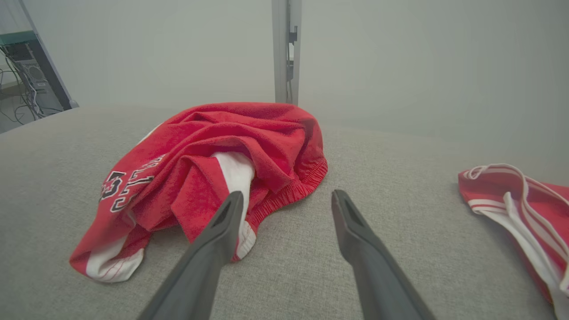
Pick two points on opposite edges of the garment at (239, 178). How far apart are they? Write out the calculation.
Real size ≈ 20.4 cm
Endpoints: (98, 204), (326, 163)
Size in pixels = √((326 − 98)² + (204 − 163)²) = 232 px
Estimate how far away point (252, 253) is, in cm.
17.6
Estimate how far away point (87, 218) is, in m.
0.207
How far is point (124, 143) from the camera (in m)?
0.329
